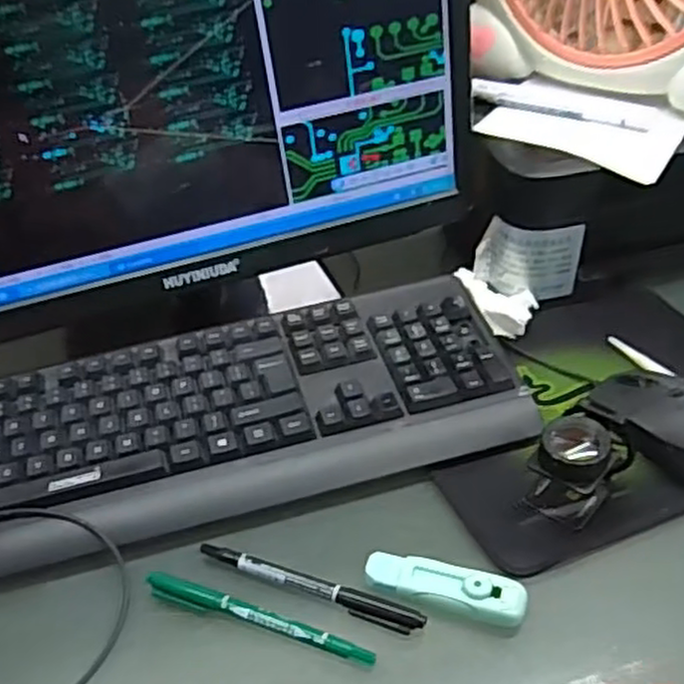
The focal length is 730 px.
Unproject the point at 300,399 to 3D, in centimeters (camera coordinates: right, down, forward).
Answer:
(-2.9, 4.3, 48.8)

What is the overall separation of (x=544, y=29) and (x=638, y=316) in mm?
228

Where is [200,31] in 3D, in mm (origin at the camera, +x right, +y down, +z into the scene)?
(-89, -186, 485)

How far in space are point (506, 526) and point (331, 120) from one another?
30.2 centimetres

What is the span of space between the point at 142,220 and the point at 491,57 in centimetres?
50.4

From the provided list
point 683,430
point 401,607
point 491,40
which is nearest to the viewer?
point 401,607

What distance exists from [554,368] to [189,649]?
12.99 inches

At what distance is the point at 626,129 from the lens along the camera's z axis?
0.555 metres

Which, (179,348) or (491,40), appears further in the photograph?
(491,40)

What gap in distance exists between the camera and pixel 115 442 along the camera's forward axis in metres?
0.468

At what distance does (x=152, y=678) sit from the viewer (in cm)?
36.1

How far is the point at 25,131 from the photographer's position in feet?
1.570

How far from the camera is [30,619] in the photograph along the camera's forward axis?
416 mm

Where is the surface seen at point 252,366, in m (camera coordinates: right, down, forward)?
(-0.063, 0.022, 0.510)

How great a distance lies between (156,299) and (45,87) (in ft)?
0.672

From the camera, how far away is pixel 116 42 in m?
0.471

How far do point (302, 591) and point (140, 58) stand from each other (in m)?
0.340

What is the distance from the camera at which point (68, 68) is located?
18.45 inches

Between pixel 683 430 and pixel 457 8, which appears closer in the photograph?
pixel 683 430

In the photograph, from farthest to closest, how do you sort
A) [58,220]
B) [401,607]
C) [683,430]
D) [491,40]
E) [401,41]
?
[58,220] > [491,40] > [401,41] > [683,430] > [401,607]

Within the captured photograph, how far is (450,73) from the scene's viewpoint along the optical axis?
0.547 m

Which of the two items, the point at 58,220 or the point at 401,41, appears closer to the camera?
the point at 401,41

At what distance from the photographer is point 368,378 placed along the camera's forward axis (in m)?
0.501
